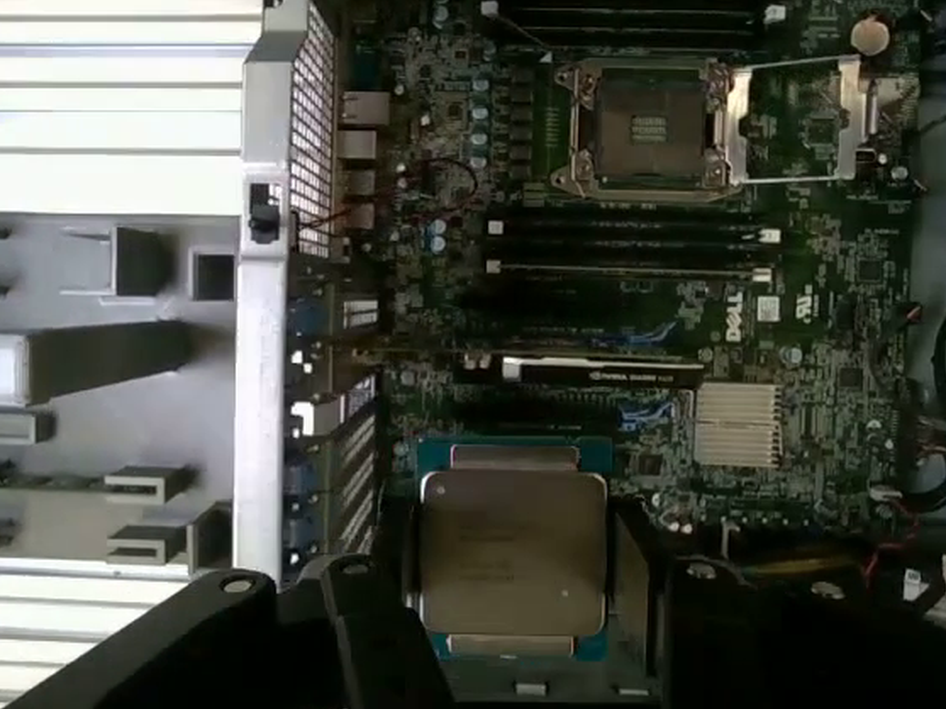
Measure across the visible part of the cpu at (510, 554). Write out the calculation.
Actual size ≈ 5.0 cm
Edges: (509, 654), (512, 439)
Apparent size = √((512 - 509)² + (654 - 439)²) = 215 px
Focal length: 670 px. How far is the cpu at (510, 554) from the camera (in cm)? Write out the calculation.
Distance from the camera = focal length × actual size / apparent size = 670 × 5.0 / 215 = 15.6 cm
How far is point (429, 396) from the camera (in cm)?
37.3
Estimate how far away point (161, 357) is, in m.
0.373
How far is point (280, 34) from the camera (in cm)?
23.3
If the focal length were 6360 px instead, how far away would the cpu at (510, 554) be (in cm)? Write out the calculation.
Distance from the camera = focal length × actual size / apparent size = 6360 × 5.0 / 215 = 147.9 cm
